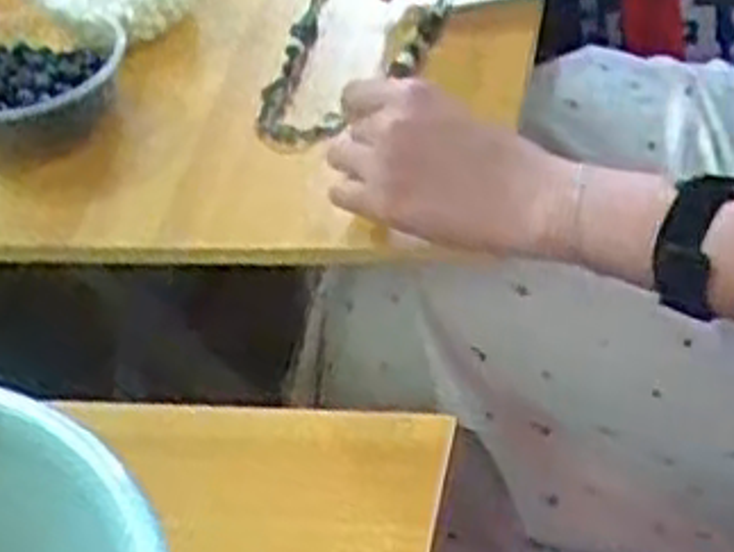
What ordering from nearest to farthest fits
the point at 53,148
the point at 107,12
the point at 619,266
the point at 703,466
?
the point at 619,266, the point at 703,466, the point at 53,148, the point at 107,12

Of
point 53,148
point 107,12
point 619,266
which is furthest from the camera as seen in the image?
point 107,12

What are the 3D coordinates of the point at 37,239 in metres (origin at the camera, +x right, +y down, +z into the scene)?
(-0.176, -0.019, 0.742)

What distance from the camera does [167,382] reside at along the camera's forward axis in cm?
106.5

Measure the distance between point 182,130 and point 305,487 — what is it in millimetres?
256

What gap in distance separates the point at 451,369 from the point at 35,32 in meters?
0.344

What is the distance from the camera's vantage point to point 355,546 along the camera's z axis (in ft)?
1.939

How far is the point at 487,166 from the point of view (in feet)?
2.093

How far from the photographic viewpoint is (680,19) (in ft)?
3.375

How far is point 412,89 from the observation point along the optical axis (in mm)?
638

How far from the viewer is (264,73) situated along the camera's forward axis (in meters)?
0.826

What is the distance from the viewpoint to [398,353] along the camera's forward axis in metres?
0.737

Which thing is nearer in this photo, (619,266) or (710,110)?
(619,266)

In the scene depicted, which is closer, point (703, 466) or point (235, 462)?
point (235, 462)

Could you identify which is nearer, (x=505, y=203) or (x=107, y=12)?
(x=505, y=203)

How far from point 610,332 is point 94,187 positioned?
29.0cm

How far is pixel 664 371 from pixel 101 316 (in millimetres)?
499

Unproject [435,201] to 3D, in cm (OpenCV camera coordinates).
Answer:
(3.3, -3.6, 65.5)

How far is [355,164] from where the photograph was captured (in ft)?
2.192

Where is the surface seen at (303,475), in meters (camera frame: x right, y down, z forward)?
(-0.029, 0.091, 0.620)

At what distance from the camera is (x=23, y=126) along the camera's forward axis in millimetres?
765

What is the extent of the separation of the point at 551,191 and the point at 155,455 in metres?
0.222

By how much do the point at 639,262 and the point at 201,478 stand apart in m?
0.223
